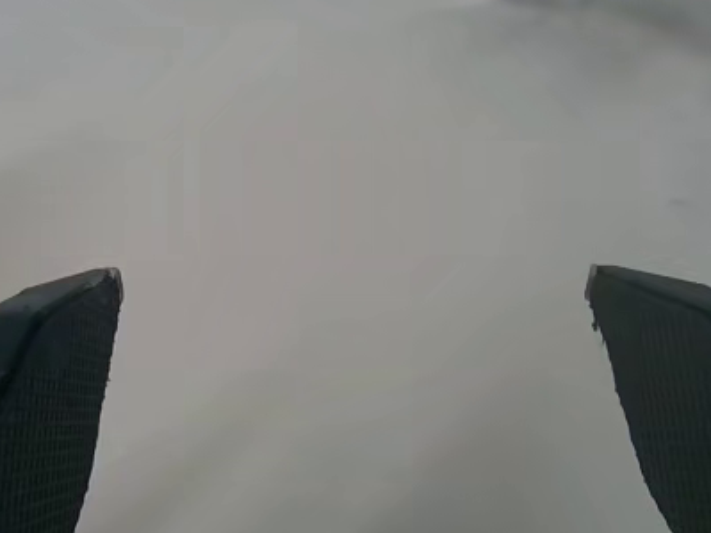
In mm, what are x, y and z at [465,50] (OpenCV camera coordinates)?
(49, -96, 312)

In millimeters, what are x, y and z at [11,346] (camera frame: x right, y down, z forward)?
(-35, 8, 68)

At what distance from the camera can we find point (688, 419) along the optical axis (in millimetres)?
81

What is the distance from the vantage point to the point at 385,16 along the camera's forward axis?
0.329m

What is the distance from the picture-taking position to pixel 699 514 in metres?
0.080

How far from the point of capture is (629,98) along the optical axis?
29.4 centimetres

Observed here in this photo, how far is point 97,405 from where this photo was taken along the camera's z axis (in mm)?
89

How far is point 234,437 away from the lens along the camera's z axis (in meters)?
0.130

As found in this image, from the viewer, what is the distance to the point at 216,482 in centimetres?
11.7

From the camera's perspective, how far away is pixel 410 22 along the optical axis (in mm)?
327

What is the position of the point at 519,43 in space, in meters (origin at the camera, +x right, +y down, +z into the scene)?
(0.073, -0.100, 0.317)

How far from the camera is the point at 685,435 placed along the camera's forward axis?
0.082 metres

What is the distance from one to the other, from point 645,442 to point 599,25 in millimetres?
286

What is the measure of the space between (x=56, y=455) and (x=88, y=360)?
1.5 centimetres
